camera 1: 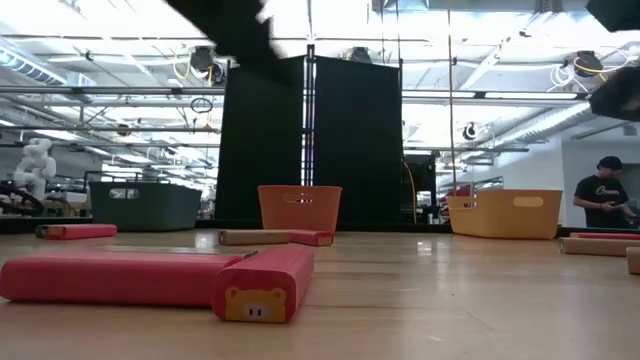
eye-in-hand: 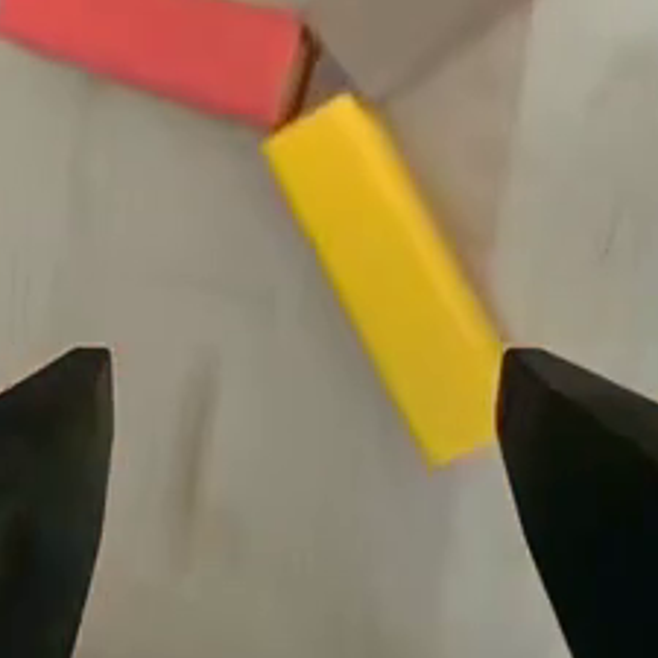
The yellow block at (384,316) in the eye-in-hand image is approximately 0.024 metres in width.
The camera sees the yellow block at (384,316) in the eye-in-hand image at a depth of 0.187 metres.
